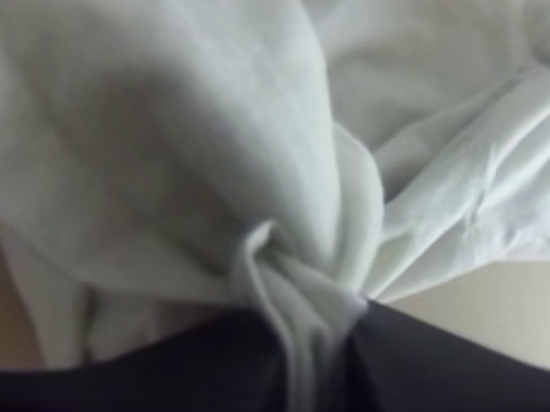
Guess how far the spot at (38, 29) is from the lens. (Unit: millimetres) 133 millimetres
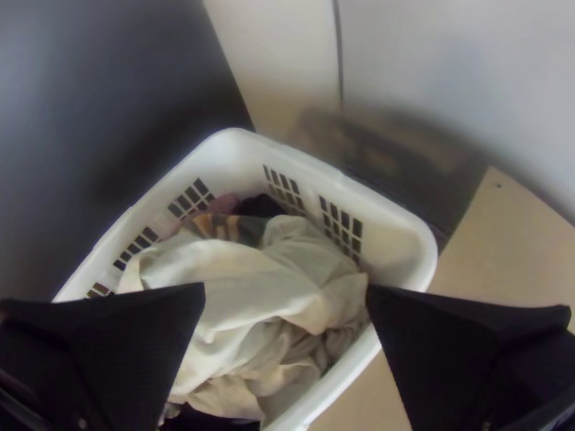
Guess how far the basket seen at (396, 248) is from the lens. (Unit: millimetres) 296 millimetres
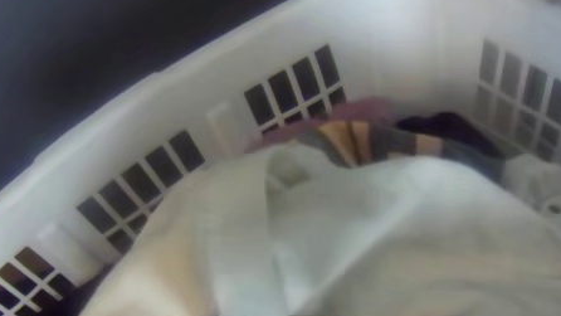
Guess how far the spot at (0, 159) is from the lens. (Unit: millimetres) 716 millimetres
